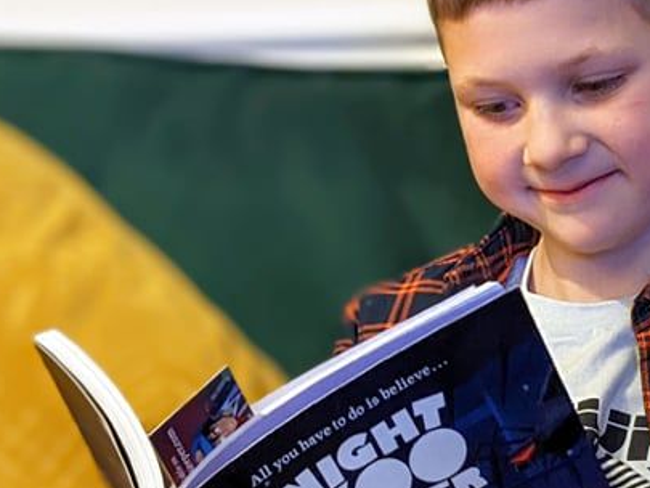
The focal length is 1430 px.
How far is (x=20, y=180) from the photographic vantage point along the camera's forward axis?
1.12 m

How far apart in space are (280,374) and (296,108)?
0.22 meters

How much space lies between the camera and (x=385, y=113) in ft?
3.83

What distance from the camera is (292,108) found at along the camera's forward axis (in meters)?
1.18

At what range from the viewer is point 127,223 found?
45.0 inches

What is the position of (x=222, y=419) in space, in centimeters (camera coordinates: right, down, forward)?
(-6, 10, 84)

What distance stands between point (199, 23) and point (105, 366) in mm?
418

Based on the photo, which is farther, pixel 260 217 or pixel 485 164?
pixel 260 217

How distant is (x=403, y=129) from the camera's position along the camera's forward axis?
3.82 ft

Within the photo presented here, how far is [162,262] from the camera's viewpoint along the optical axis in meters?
1.12

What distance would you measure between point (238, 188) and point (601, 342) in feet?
1.09

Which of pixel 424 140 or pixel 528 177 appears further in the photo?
pixel 424 140

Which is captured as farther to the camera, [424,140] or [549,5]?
[424,140]

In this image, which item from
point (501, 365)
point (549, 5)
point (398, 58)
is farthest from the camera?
point (398, 58)

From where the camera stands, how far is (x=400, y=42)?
1310 millimetres

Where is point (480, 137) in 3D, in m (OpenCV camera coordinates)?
(0.10, -0.07, 0.95)

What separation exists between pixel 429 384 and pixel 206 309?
1.51 feet

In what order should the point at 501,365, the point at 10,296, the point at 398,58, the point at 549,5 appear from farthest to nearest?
the point at 398,58 → the point at 10,296 → the point at 549,5 → the point at 501,365

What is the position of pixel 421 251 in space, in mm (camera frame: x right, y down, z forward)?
(77, 6, 1154)

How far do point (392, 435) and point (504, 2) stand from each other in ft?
1.13

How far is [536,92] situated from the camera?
2.97ft

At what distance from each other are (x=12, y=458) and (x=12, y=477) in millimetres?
13

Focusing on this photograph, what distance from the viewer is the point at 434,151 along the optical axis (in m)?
1.16
